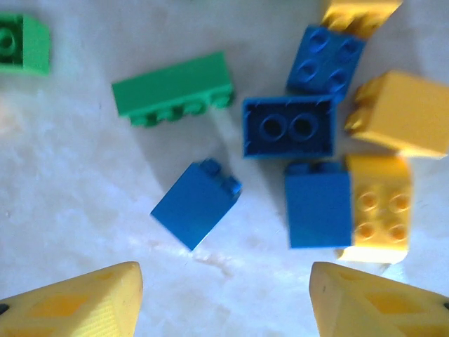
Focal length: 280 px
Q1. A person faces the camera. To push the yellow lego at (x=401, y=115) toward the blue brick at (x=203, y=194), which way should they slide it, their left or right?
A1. right

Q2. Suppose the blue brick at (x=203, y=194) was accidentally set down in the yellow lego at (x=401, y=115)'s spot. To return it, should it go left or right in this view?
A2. left

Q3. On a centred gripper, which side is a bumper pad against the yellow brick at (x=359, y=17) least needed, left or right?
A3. left

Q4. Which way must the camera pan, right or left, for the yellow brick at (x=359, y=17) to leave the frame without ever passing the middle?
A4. left

